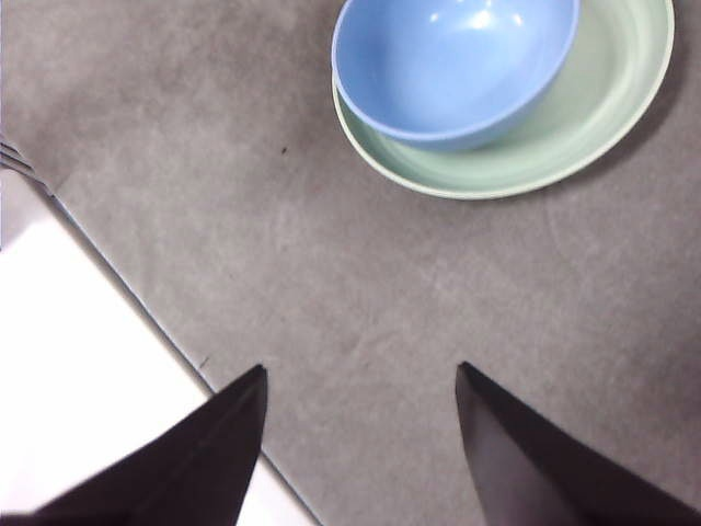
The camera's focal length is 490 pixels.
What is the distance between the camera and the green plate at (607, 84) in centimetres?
28.7

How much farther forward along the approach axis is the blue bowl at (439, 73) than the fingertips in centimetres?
25.0

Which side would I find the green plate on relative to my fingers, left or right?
right

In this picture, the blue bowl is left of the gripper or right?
right

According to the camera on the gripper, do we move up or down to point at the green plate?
up

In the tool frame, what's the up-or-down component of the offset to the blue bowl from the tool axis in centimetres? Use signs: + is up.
6.9

